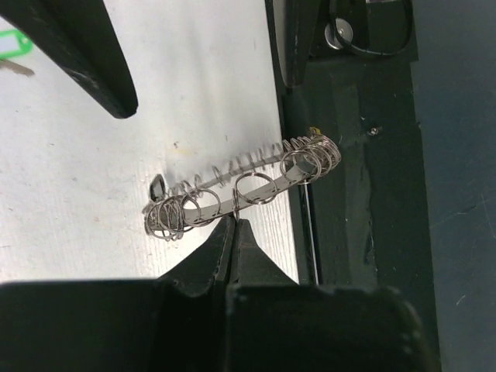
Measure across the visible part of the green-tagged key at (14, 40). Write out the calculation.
True size ≈ 2.2 cm
Endpoints: (12, 30), (17, 55)
Size in pixels = √((17 − 12)² + (55 − 30)²) = 25 px
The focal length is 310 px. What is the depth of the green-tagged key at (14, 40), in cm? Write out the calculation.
Distance = focal length × true size ÷ size in pixels = 310 × 2.2 ÷ 25 = 27.3 cm
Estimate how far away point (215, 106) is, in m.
0.302
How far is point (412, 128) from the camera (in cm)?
33.3
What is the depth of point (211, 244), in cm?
10.7
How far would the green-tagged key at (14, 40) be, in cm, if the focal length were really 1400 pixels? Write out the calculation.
Distance = focal length × true size ÷ size in pixels = 1400 × 2.2 ÷ 25 = 123.2 cm
